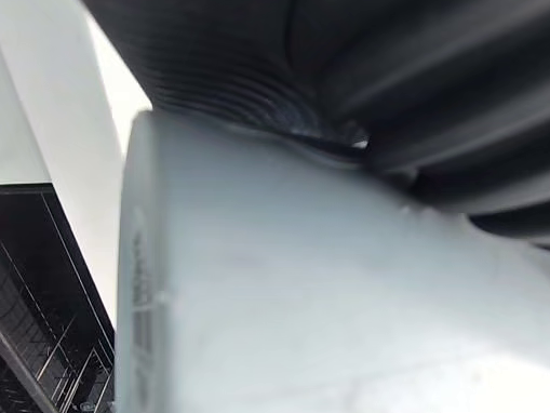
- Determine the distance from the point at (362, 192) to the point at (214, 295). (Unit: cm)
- Looks like 2.9 centimetres.
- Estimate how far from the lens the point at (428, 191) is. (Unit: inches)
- It's 2.2 inches away.
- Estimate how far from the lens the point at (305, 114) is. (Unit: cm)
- I'd estimate 6.4 centimetres.
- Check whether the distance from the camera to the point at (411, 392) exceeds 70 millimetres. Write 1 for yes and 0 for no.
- 0
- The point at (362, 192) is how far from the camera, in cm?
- 5.6 centimetres or so.
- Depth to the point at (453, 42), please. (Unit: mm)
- It's 41 millimetres away.
